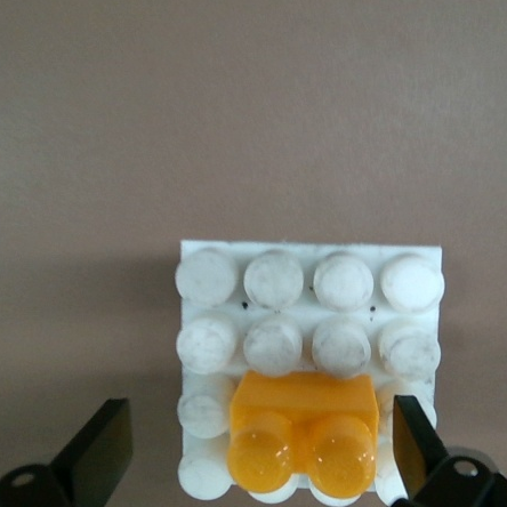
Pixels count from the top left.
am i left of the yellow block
yes
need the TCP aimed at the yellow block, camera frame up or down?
down
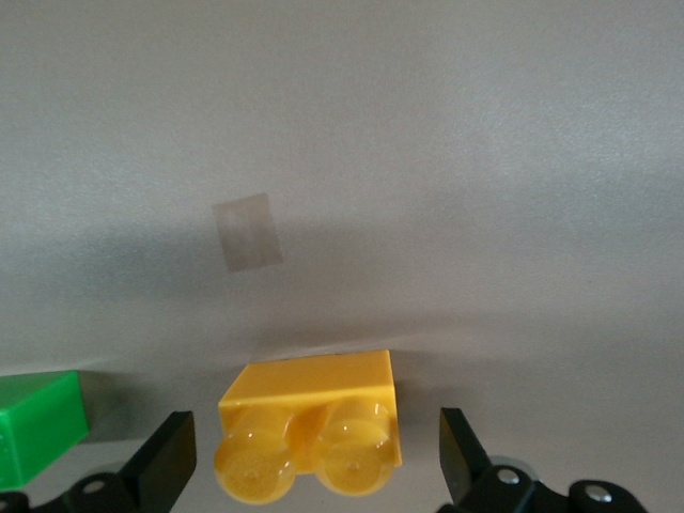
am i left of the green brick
no
